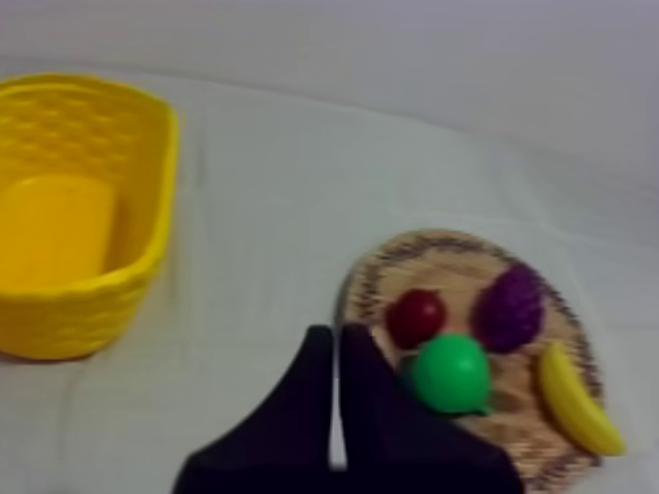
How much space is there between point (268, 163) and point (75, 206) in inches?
8.88

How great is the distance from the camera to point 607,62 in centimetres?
70.6

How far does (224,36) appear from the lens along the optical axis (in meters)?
0.591

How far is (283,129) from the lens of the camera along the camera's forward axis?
0.620 metres

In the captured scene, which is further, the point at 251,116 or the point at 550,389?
the point at 251,116

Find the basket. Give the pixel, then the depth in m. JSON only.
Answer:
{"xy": [44, 209], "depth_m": 0.408}

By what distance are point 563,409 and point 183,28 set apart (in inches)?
24.22

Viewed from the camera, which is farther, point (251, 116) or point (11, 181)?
point (251, 116)

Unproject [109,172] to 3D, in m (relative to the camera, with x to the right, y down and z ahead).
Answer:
(-0.207, -0.070, 0.445)

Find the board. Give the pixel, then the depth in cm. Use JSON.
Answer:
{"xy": [378, 268], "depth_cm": 50.9}

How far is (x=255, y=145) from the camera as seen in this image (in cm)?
58.2

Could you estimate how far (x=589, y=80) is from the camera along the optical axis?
730 mm

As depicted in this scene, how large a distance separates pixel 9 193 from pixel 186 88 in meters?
0.282

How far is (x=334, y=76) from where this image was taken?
2.177ft

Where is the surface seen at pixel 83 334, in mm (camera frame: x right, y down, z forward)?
(-167, 59, 314)

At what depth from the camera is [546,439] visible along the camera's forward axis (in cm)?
45.3

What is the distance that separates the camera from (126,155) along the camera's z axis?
43.6 centimetres

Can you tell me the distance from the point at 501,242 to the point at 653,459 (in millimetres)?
341

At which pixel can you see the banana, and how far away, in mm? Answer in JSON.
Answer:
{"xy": [578, 401], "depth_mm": 453}

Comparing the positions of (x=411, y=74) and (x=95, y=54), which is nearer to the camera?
(x=95, y=54)
